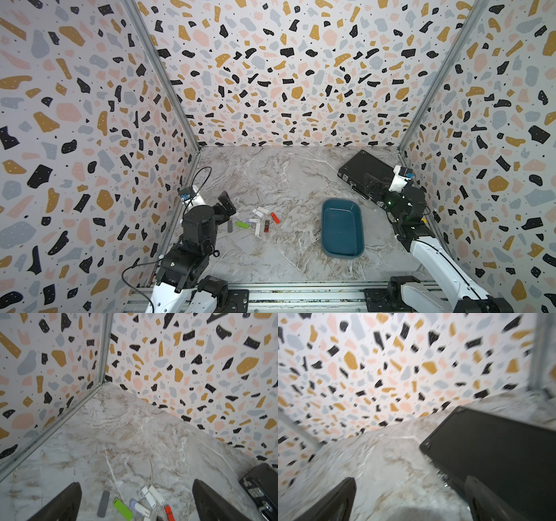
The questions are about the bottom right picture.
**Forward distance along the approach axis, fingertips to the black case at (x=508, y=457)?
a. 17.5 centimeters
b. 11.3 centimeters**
b

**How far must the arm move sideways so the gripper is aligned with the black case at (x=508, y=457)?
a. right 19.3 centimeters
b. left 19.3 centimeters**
a

